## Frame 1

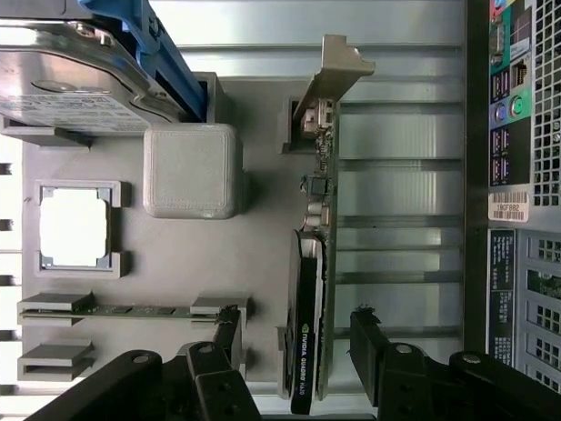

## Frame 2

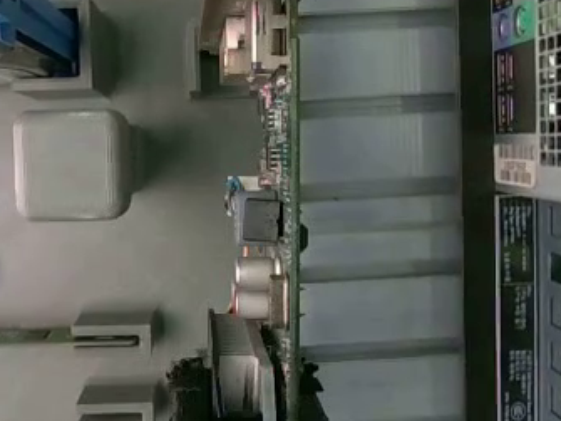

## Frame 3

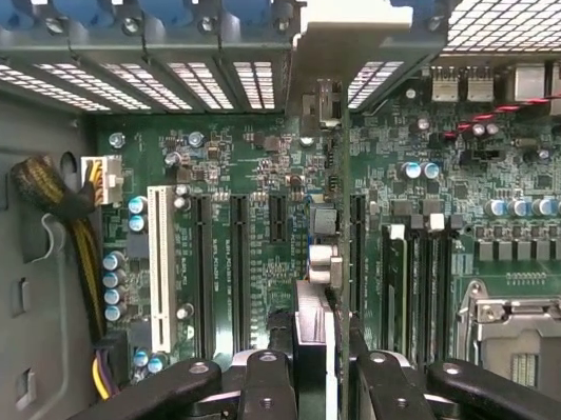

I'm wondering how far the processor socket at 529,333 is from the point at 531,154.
About 9.8 centimeters
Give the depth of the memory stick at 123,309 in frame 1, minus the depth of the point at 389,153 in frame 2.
-8.6 centimeters
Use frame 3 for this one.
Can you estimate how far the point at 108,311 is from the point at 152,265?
About 3.6 centimeters
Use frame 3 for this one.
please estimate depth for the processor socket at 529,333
About 22.4 centimeters
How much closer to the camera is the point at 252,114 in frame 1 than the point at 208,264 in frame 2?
6.7 centimeters
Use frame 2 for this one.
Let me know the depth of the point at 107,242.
About 30.8 centimeters
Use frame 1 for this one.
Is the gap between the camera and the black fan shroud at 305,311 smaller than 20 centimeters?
Yes
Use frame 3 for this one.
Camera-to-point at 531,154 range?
About 21.7 centimeters
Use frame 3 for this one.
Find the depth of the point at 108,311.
About 21.8 centimeters
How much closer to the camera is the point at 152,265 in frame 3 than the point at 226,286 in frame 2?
10.3 centimeters
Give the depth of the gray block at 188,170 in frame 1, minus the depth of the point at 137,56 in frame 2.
-19.6 centimeters
